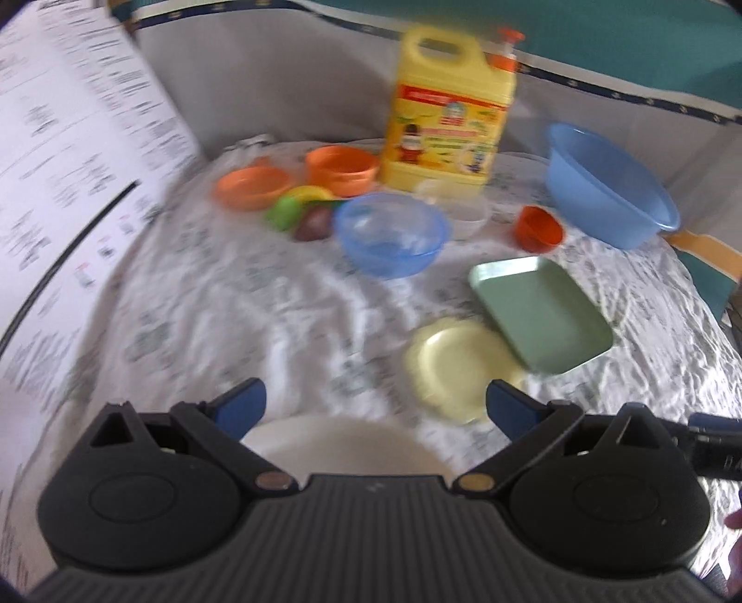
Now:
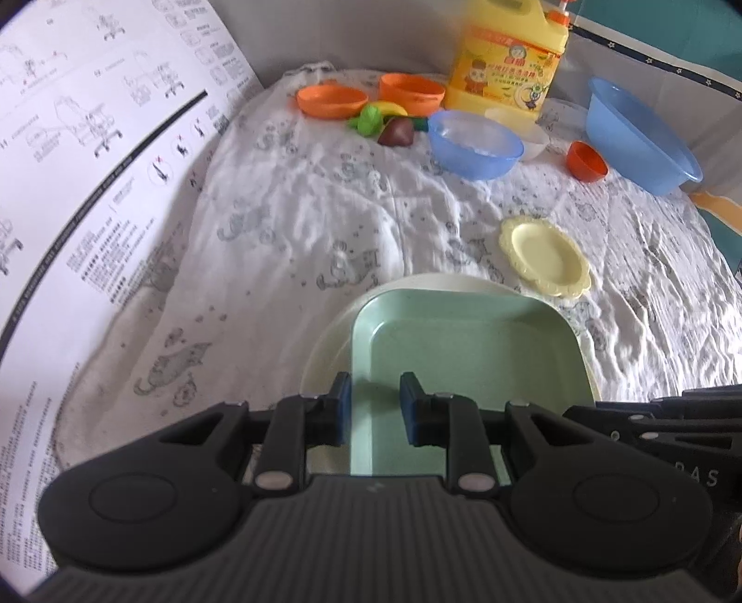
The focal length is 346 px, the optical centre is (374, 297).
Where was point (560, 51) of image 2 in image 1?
[506, 103]
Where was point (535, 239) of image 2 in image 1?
[454, 348]
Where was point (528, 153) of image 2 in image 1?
[462, 233]
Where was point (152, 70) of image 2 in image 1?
[80, 165]
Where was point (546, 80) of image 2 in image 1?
[491, 138]
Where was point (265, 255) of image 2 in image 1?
[161, 381]
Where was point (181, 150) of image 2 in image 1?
[107, 251]
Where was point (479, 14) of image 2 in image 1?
[408, 72]
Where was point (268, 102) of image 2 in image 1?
[198, 188]
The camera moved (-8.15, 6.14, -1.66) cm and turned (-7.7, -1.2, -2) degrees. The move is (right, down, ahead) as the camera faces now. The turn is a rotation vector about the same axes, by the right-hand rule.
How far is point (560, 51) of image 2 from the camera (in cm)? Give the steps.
Same point in image 1: (506, 103)
Lens distortion: too large to triangulate
Depth ≈ 34.4 cm
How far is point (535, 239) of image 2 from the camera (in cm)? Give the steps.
Same point in image 1: (454, 348)
Lens distortion: too large to triangulate
Depth ≈ 30.2 cm
